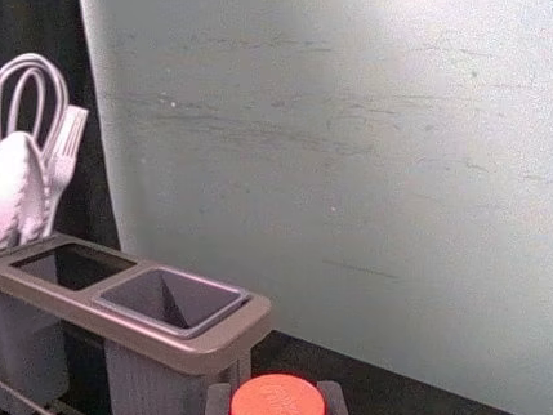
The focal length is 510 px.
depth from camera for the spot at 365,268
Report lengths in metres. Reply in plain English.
Depth: 0.797 m.
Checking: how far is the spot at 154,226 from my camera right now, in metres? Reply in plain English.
Maybe 1.019 m.
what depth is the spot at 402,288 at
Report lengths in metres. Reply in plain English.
0.773 m, roughly.
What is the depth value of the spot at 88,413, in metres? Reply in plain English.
0.405 m from the camera.
